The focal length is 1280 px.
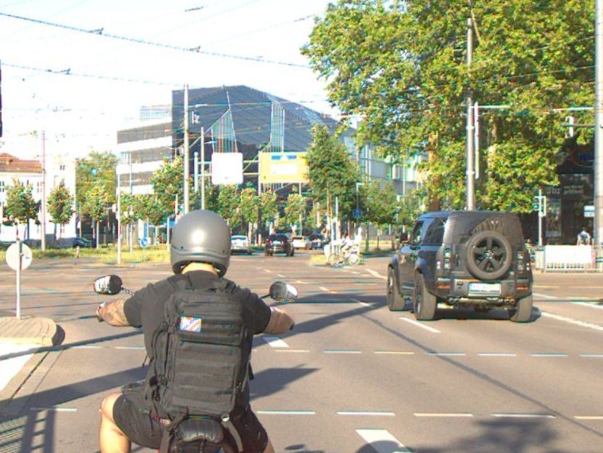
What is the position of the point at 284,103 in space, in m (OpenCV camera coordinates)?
(-0.57, -3.99, 43.62)

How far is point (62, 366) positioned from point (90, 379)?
45.8 inches

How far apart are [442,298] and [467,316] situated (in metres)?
1.75

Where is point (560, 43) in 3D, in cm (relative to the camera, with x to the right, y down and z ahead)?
(1205, -817, 6134)

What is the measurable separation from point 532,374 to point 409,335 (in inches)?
207

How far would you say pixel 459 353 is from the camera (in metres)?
17.3

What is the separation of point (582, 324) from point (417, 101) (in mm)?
43962

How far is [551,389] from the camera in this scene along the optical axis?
13315mm

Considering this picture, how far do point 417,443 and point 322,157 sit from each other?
65.5 metres

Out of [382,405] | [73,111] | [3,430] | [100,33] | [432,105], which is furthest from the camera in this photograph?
[432,105]

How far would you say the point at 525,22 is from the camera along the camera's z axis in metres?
61.7

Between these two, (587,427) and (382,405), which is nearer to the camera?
(587,427)

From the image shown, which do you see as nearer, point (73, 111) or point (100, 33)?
point (100, 33)

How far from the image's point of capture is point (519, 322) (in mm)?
23046

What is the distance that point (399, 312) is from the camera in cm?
2516

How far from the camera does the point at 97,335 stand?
18.7 m

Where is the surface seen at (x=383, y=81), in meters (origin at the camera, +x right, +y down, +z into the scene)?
(3.99, -6.77, 63.19)

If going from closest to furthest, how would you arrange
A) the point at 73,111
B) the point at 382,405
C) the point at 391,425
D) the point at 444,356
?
1. the point at 391,425
2. the point at 382,405
3. the point at 444,356
4. the point at 73,111

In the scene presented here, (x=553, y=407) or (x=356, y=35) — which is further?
(x=356, y=35)

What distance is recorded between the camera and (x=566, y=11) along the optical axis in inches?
2460

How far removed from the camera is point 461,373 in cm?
1475

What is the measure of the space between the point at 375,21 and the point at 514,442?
53.3m

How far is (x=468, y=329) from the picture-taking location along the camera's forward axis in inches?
836
